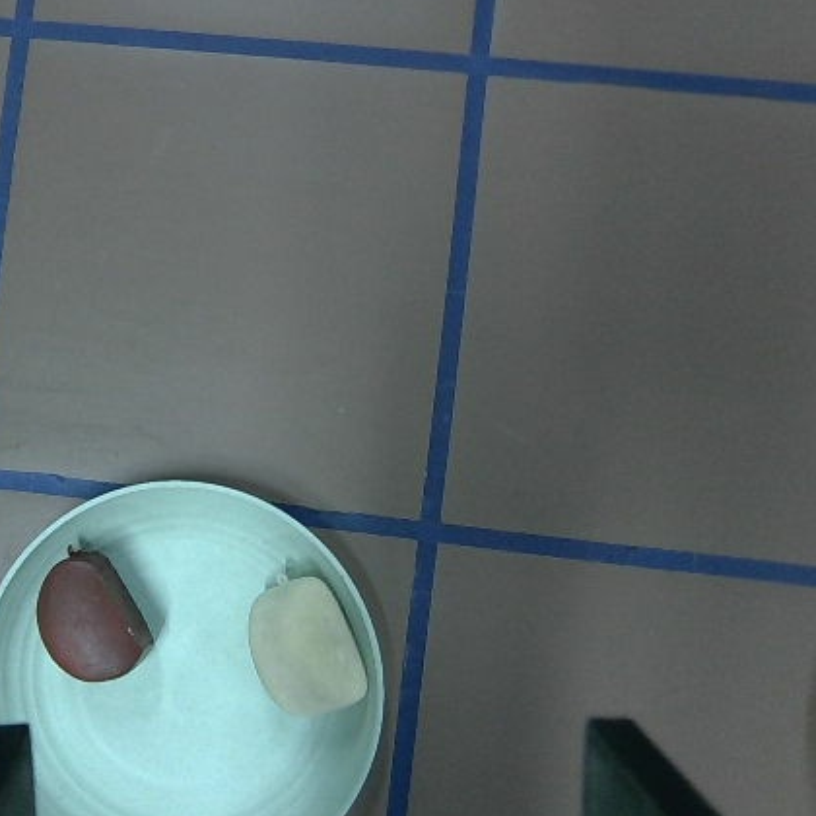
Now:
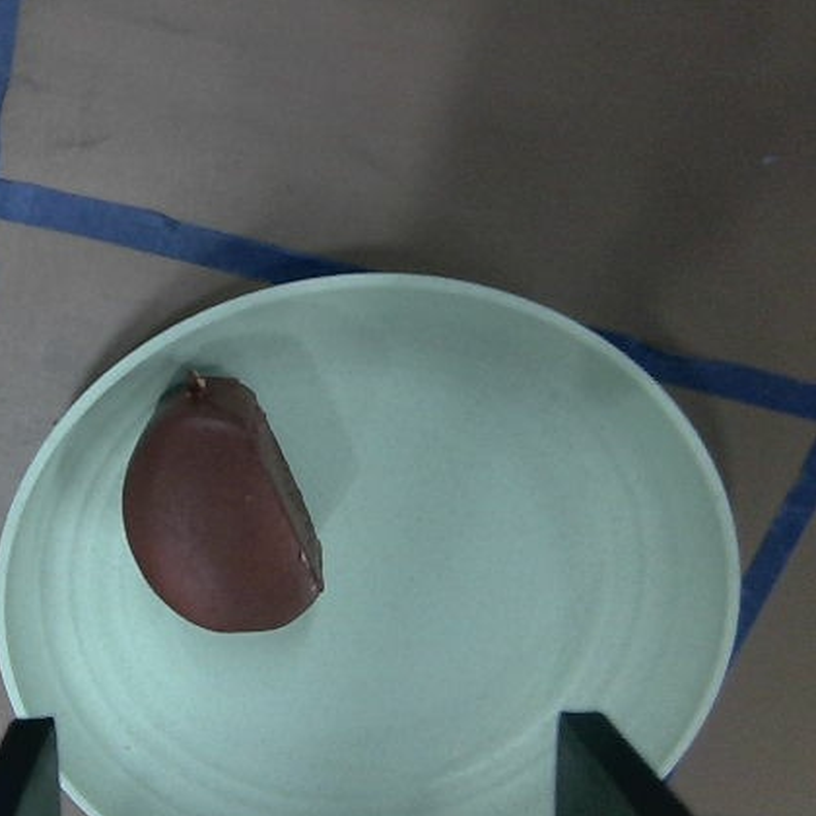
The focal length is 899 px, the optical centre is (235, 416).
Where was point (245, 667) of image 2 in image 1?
[128, 734]
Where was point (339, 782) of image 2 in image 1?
[197, 812]
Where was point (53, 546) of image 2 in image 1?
[9, 660]
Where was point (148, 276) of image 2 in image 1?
[52, 506]
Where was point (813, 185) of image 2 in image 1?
[367, 419]
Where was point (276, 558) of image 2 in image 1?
[116, 632]
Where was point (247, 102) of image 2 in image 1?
[91, 417]
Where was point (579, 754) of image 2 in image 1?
on the gripper
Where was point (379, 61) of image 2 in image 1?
[149, 392]
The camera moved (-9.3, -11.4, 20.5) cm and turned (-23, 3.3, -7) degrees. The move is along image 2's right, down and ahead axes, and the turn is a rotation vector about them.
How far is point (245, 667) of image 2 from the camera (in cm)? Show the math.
Match in image 1: (128, 734)
Lens distortion: small
Corrected for the turn = (128, 734) rotated by (23, -3.3, 7) degrees = (67, 345)
Parallax in y = 345 - 667 = -322 px
Pixels from centre = 345 - 416 = -71 px
Depth = (focal length * move down - pixels from centre * move ahead) / parallax = (899 * (-11.4) - (-71) * 20.5) / (-322) = (-10248.6 - (-1455.5)) / (-322) = -8793.1 / (-322) = 27.3 cm
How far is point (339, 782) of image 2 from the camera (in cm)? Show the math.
Match in image 1: (197, 812)
Lens distortion: small
Corrected for the turn = (197, 812) rotated by (23, -3.3, 7) degrees = (127, 420)
Parallax in y = 420 - 782 = -362 px
Pixels from centre = 420 - 416 = 4 px
Depth = (focal length * move down - pixels from centre * move ahead) / parallax = (899 * (-11.4) - 4 * 20.5) / (-362) = (-10248.6 - 82) / (-362) = -10330.6 / (-362) = 28.5 cm
